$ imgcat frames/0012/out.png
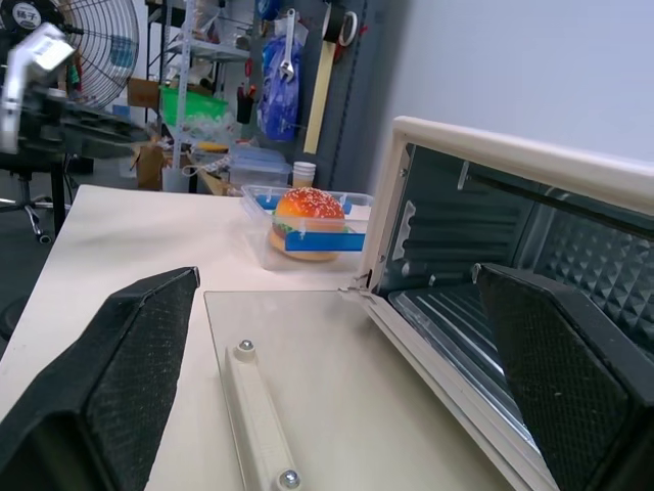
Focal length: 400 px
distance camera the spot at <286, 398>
29.8 centimeters
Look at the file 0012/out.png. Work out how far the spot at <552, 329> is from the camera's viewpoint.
7.1 centimeters
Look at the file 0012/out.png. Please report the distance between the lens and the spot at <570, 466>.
6.7 centimeters
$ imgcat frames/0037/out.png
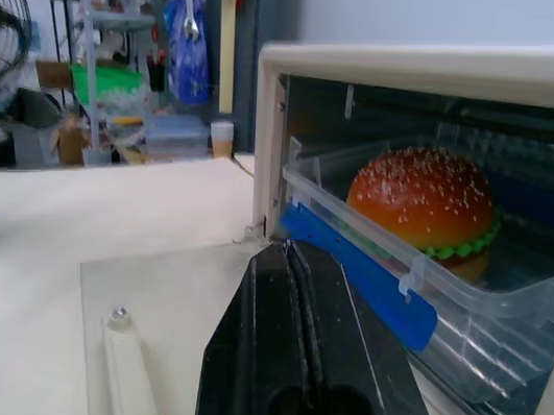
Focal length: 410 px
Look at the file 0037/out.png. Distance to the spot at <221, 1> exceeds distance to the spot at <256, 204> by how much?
67.7 centimeters
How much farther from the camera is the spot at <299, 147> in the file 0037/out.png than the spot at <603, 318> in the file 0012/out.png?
27.3 centimeters
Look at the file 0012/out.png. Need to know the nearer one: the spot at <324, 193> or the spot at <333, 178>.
The spot at <324, 193>
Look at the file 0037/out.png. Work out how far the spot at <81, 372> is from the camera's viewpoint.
24.5 centimeters
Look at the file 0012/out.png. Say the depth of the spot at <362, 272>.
37.4 centimeters
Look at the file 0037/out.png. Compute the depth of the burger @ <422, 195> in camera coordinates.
25.7 centimeters
